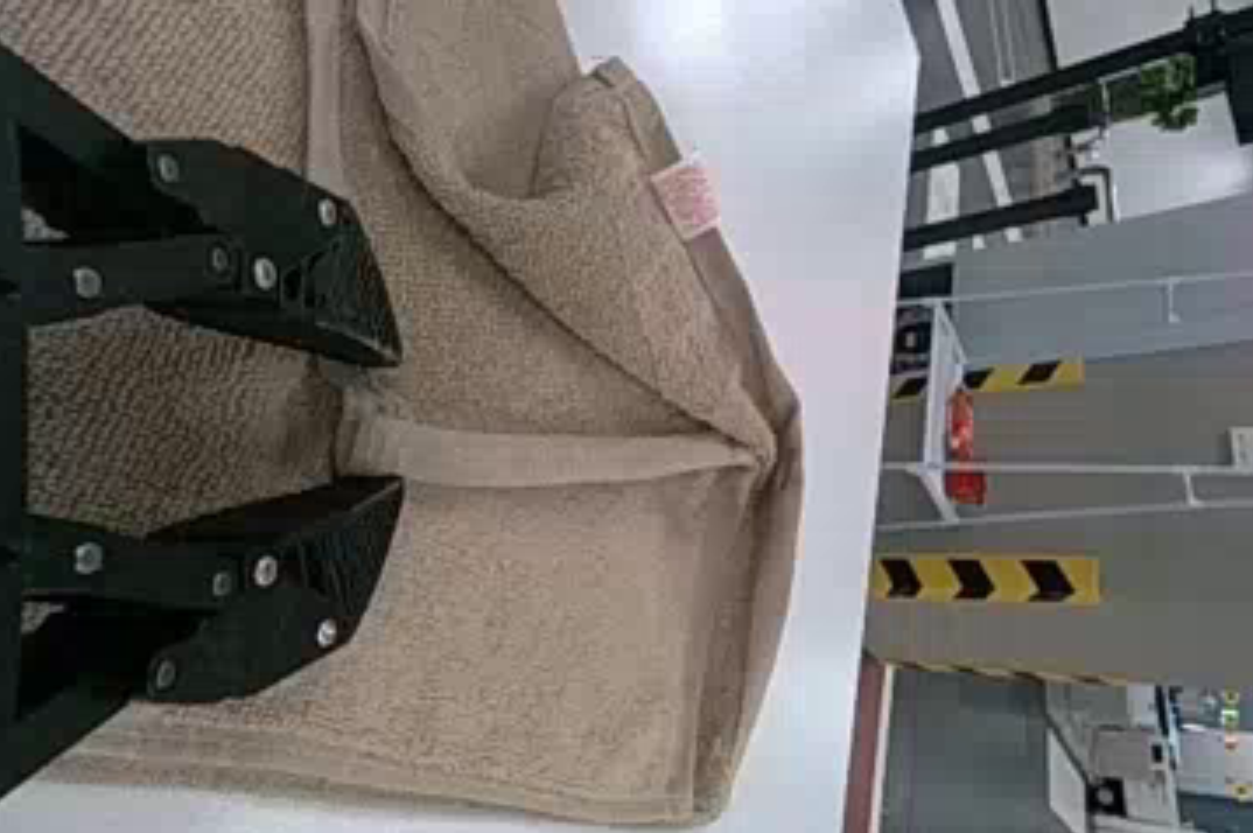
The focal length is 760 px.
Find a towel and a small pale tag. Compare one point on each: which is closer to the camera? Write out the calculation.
Towel: at (544, 680), depth: about 24.2 cm
Small pale tag: at (684, 183), depth: about 27.2 cm
Depths: 24.2 < 27.2
Closer: towel
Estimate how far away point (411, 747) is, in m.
0.202
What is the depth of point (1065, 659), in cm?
227.0
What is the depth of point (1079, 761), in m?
6.663
